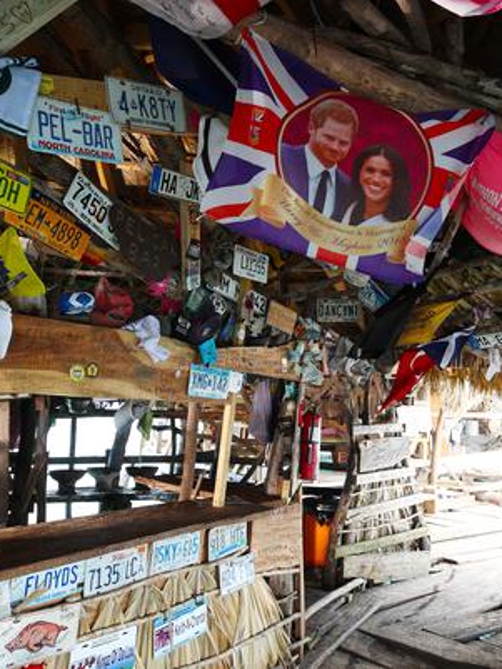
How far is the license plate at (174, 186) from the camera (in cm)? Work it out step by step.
Edge pixels: (149, 178), (199, 191)
Actual span ~ 37.4 cm
Apparent span = sqrt((199 - 149)**2 + (191 - 178)**2) = 52 px
Focal length ~ 560 px
Depth = focal length * actual span / apparent span = 560 * 37.4 / 52 = 402.8 cm
